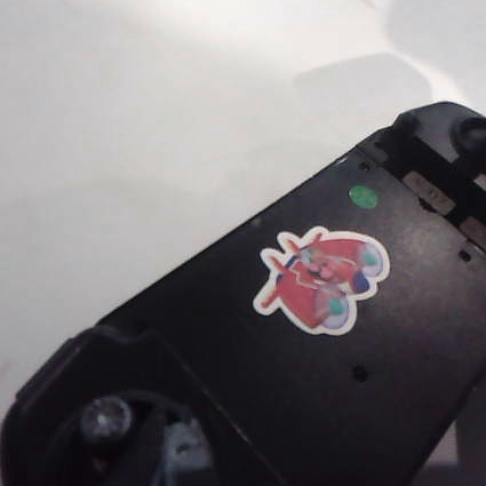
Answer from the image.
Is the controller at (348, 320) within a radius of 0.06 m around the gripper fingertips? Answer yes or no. No.
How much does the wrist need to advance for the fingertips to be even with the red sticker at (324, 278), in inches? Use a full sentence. For the fingertips to be even with the red sticker at (324, 278), the arm must advance 2.5 in.
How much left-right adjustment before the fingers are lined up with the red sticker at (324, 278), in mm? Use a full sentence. Relative to the jaws, the side-to-side position of the red sticker at (324, 278) is 40 mm to the right.
